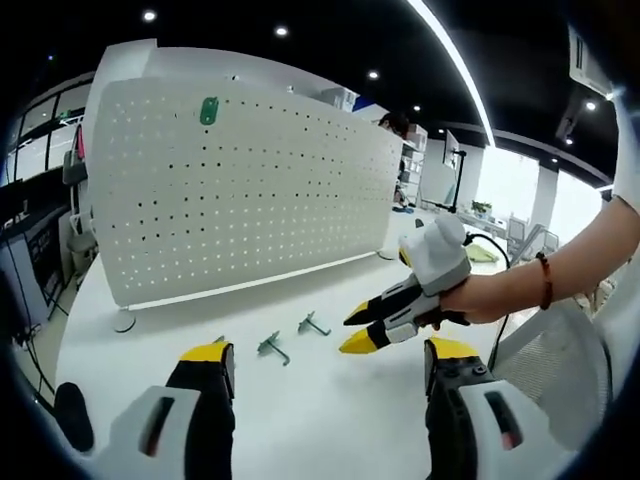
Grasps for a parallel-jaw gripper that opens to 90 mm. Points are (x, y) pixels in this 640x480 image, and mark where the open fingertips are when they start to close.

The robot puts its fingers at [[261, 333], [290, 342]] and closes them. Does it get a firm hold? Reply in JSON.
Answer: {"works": true}

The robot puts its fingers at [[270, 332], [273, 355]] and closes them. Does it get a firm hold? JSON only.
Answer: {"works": true}

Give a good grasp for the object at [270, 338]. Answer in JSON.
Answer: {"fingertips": [[256, 342], [284, 345]]}

